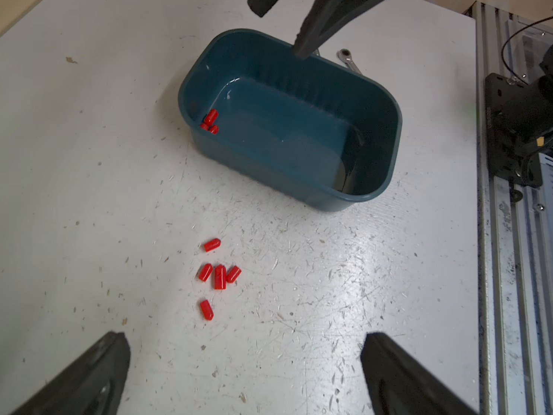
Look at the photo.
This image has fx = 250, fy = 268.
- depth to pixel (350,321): 0.280 meters
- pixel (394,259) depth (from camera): 0.317 meters
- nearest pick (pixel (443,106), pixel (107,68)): pixel (107,68)
